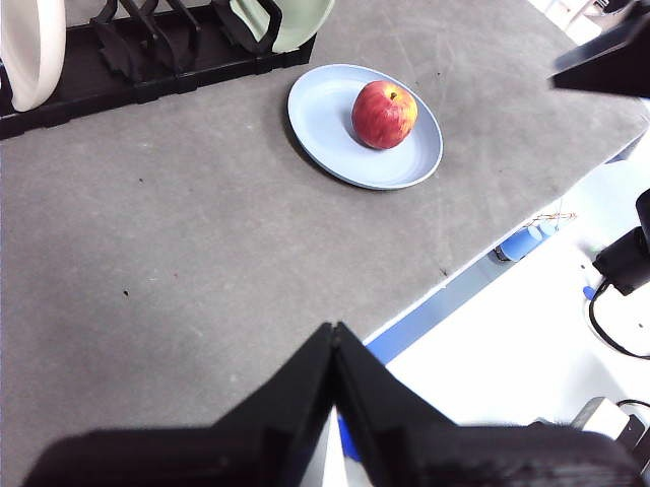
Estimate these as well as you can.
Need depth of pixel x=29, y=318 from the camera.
36.3 cm.
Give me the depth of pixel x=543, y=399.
45.1 cm.
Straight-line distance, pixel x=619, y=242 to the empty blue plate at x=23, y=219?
No empty blue plate in this image.
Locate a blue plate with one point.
x=320, y=113
